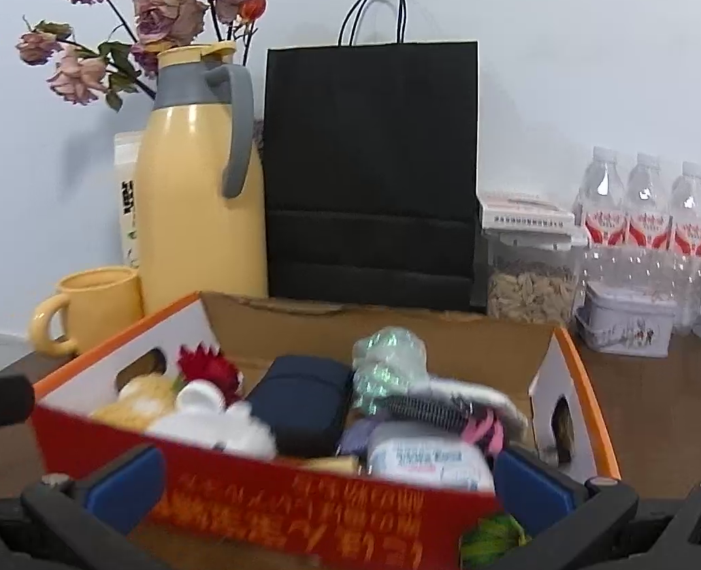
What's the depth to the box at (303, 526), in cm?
22.0 cm.
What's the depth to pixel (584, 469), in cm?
23.0 cm.
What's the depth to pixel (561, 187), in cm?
61.5 cm.
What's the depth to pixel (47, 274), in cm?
86.3 cm.
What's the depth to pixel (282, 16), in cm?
64.0 cm.
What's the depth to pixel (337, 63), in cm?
54.7 cm.
